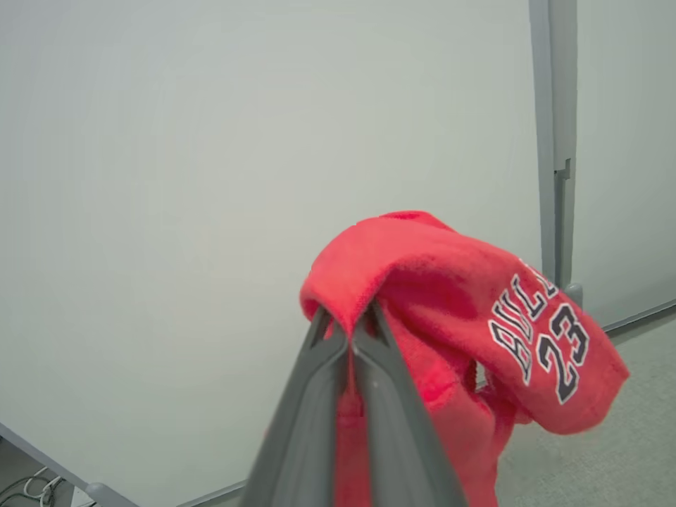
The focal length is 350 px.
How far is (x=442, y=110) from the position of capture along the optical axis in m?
0.47

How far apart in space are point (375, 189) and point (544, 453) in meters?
0.38

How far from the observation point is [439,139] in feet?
1.59

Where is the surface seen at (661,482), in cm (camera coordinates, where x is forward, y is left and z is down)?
(26.5, -28.4, 20.1)

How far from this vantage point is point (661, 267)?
70.5cm

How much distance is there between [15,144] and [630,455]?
70.9 cm

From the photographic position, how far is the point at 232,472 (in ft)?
2.23

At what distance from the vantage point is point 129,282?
480 mm

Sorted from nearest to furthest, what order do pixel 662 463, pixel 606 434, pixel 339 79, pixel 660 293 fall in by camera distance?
pixel 662 463, pixel 606 434, pixel 339 79, pixel 660 293

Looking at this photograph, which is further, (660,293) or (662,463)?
(660,293)

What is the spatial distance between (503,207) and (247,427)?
602mm

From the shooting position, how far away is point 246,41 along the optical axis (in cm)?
39.3

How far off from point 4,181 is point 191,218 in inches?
7.93

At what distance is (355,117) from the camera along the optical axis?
0.45 m

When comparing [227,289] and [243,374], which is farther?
[243,374]

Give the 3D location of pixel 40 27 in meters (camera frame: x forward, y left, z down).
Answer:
(0.351, 0.297, -0.226)

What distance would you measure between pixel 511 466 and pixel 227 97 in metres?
0.51

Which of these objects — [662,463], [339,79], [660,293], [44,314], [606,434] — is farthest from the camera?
[660,293]

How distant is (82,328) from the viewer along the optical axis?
493mm

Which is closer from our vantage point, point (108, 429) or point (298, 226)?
point (298, 226)

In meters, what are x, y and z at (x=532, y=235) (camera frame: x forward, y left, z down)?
(0.598, -0.347, -0.032)

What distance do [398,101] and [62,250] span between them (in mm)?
467

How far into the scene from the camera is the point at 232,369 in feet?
1.89
